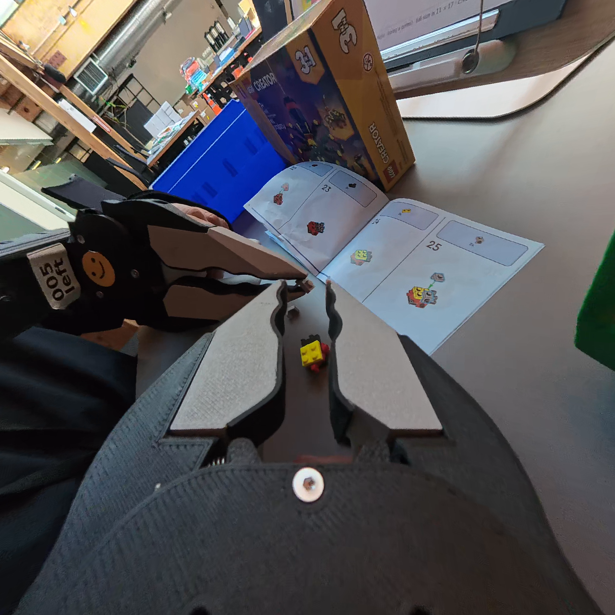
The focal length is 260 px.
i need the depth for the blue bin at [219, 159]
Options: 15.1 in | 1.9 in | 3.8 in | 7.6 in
15.1 in
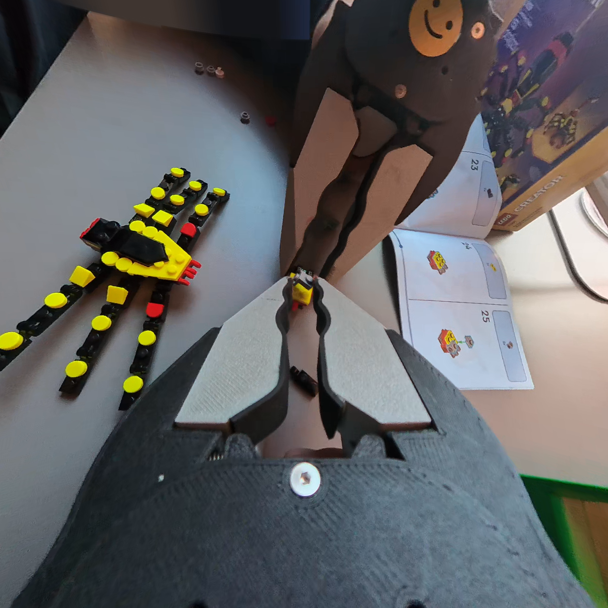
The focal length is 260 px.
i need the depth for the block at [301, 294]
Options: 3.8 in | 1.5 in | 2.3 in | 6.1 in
6.1 in
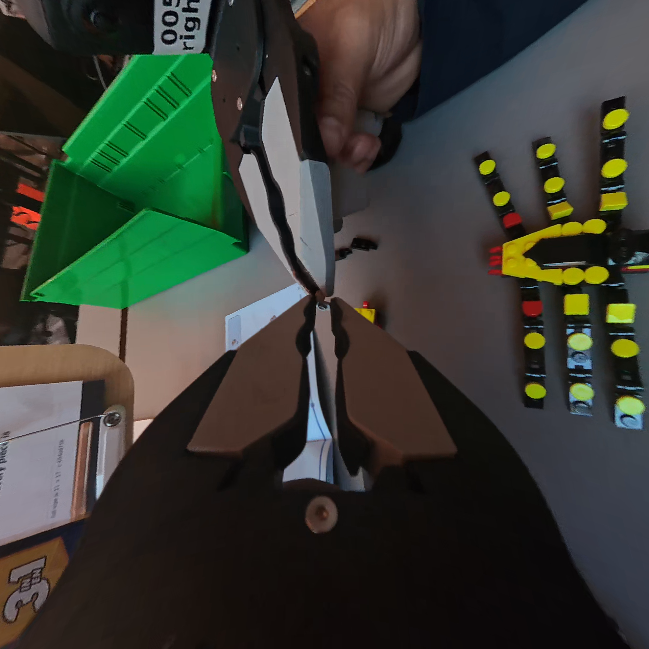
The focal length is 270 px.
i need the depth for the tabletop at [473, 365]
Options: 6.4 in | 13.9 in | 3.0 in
6.4 in
